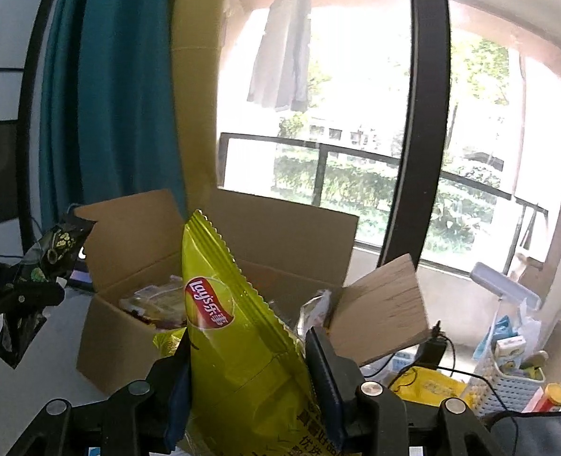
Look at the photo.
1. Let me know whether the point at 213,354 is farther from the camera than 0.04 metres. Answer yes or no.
yes
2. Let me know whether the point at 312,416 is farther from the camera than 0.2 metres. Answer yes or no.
no
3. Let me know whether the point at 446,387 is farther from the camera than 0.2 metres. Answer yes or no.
yes
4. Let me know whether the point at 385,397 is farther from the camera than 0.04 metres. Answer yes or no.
yes
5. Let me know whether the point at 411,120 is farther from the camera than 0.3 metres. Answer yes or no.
yes
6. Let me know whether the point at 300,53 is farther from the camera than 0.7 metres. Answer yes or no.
yes
